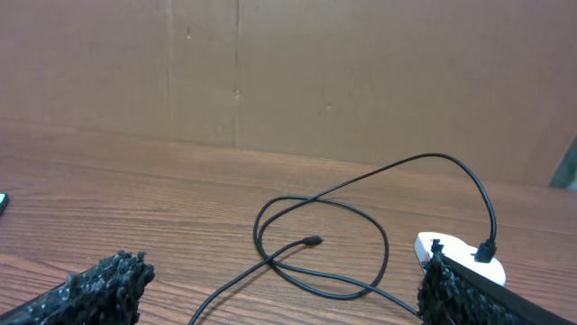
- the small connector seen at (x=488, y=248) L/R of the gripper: right
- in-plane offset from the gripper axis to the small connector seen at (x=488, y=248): right 19.7 centimetres, then down 12.4 centimetres
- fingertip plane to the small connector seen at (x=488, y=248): 15.2 centimetres
